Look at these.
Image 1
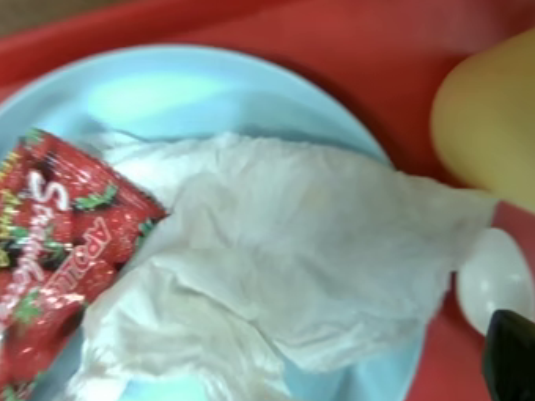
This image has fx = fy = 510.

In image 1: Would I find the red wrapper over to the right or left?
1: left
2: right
1
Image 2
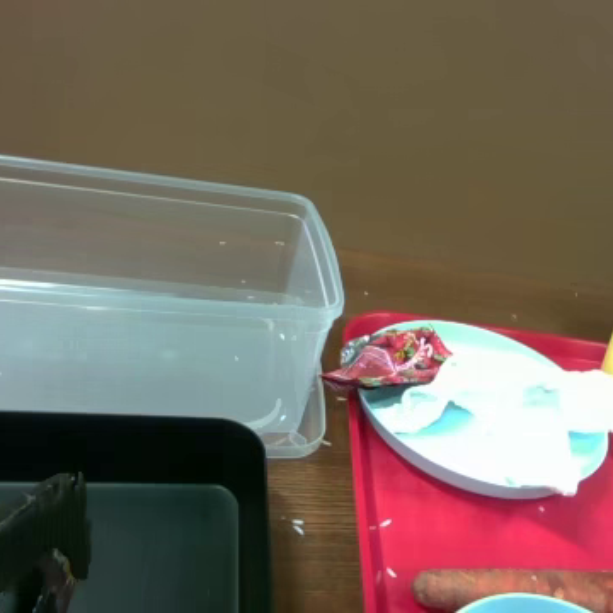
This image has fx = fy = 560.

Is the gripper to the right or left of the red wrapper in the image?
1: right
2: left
2
